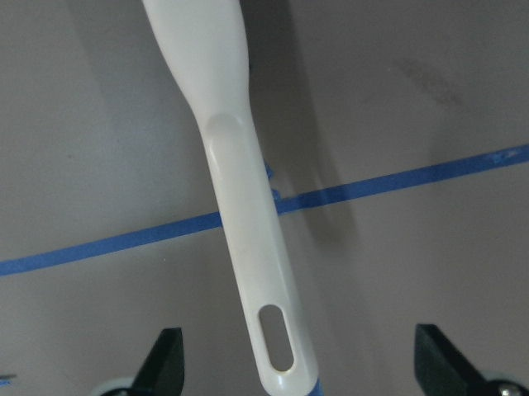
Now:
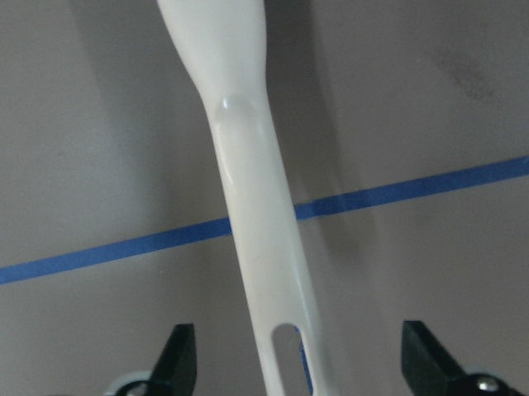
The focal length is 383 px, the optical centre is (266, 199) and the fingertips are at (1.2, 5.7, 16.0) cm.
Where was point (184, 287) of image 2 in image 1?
[186, 272]
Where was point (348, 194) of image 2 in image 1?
[329, 188]
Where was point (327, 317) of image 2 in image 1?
[314, 297]
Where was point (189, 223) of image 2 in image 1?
[188, 216]
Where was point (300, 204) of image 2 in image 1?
[287, 198]
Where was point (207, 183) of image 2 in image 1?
[203, 181]
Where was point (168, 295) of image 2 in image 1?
[171, 280]
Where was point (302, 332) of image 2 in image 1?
[284, 312]
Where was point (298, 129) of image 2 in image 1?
[283, 132]
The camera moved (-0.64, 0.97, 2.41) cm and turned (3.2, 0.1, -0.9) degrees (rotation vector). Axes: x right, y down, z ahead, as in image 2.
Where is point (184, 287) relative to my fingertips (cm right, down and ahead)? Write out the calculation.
Same point in image 1: (186, 272)
Lens distortion: small
Corrected for the turn = (186, 272) rotated by (-3.2, -0.1, 0.9) degrees = (183, 293)
Shift in y = 293 − 287 = 6 px, too small to triangulate
Depth ≈ 22.1 cm
Right of the camera = (x − centre x) × depth / focal length = (184 − 266) × 22.1 / 383 = -4.7 cm
Down from the camera = (y − centre y) × depth / focal length = (287 − 199) × 22.1 / 383 = 5.1 cm
Offset = (right, down, depth) − fingertips = (-4.7, 5.1, 22.1) − (1.2, 5.7, 16.0) = (-5.9, -0.6, 6.1) cm
Is that point where the fingertips would close? no
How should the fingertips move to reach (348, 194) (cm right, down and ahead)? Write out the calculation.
Same point in image 1: (329, 188)
Lens distortion: small
Corrected for the turn = (329, 188) rotated by (-3.2, -0.1, 0.9) degrees = (328, 210)
Shift in x = 328 − 348 = -20 px
Pixels from centre = 328 − 266 = 62 px
Depth = (focal length × move right − pixels from centre × move ahead) / shift = (383 × (-0.64) − 62 × 2.41) / (-20) = (-245.12 − 149.42) / (-20) = -394.54 / (-20) = 19.7 cm
Right of the camera = (x − centre x) × depth / focal length = (348 − 266) × 19.7 / 383 = 4.2 cm
Down from the camera = (y − centre y) × depth / focal length = (194 − 199) × 19.7 / 383 = -0.3 cm
Offset = (right, down, depth) − fingertips = (4.2, -0.3, 19.7) − (1.2, 5.7, 16.0) = (3.0, -6.0, 3.7) cm
Is that point where the fingertips would close? no
